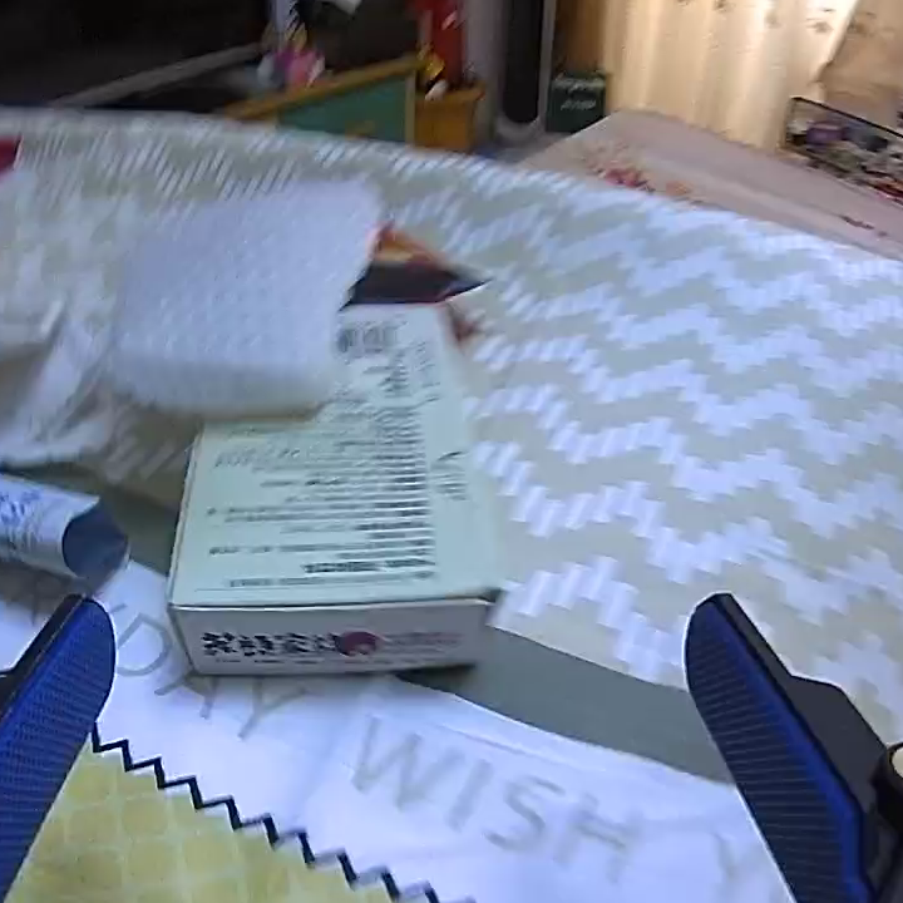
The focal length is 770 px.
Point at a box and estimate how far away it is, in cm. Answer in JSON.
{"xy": [331, 543], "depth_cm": 17.4}
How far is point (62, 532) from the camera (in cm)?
17.9
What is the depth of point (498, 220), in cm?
34.0
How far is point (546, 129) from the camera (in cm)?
238.9
